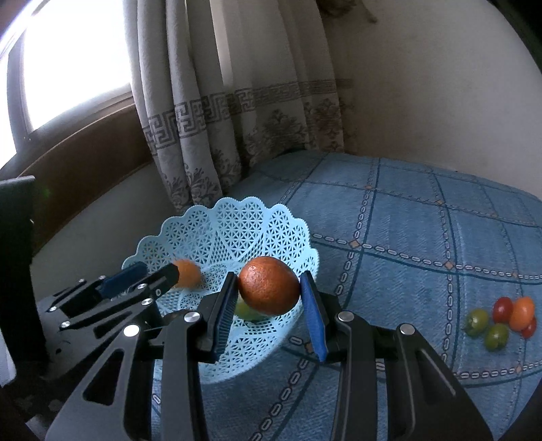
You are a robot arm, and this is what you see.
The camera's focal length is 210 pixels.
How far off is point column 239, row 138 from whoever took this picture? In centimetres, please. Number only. 40.7
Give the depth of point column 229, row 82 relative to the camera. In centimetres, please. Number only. 33.8
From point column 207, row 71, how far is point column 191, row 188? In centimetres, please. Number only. 19.7
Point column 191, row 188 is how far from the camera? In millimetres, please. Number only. 296
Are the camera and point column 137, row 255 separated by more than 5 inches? yes
